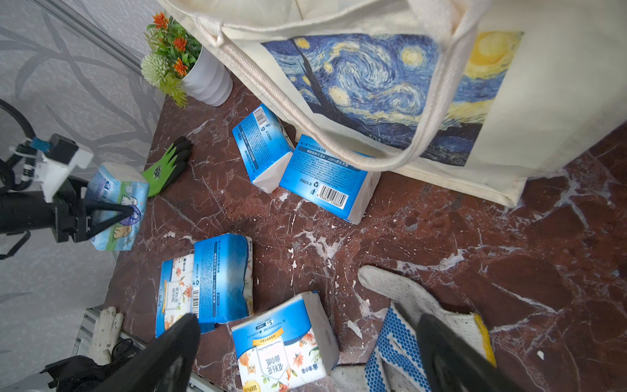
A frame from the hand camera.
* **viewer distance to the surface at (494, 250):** 276 millimetres
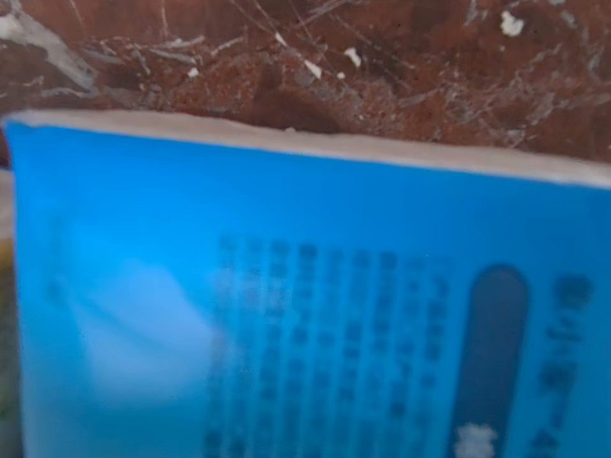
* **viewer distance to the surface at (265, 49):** 114 millimetres
